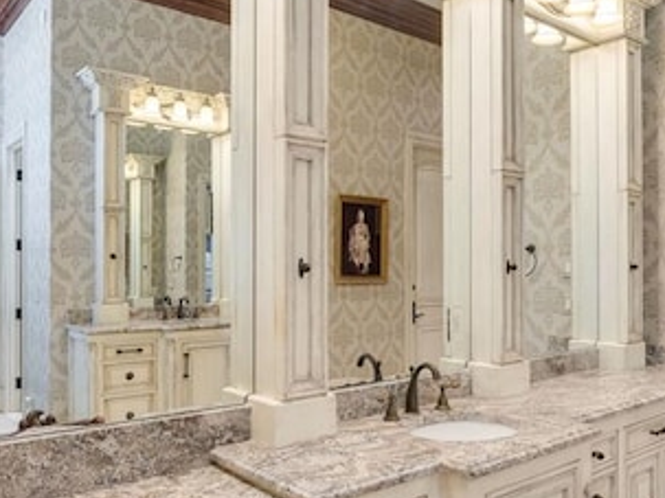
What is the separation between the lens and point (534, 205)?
3.25 m

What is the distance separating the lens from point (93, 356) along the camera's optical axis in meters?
1.78

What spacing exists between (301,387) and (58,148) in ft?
2.96

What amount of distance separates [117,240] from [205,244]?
0.26 metres

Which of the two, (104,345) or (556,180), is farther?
(556,180)

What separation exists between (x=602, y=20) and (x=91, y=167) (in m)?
2.52

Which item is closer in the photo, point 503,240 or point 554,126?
point 503,240

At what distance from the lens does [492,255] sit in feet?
8.49

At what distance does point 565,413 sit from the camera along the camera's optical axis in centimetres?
230

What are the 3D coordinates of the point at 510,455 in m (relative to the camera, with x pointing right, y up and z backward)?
(0.48, -0.55, -1.79)

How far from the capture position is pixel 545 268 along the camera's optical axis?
3.20 meters

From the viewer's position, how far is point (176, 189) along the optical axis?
6.42 feet

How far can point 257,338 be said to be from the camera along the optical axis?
1.96m

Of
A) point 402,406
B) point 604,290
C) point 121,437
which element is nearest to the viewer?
point 121,437

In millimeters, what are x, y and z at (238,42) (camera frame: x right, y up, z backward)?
(-276, 607, -2030)

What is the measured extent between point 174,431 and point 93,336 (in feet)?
1.07

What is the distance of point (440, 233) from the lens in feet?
8.80

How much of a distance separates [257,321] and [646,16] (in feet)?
9.41

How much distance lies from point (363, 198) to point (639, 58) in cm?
186

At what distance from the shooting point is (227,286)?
2.01 m

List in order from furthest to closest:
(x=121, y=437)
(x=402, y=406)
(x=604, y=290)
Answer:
1. (x=604, y=290)
2. (x=402, y=406)
3. (x=121, y=437)

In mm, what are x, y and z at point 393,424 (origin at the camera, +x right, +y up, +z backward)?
(202, -573, -2197)

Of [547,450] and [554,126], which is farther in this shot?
[554,126]
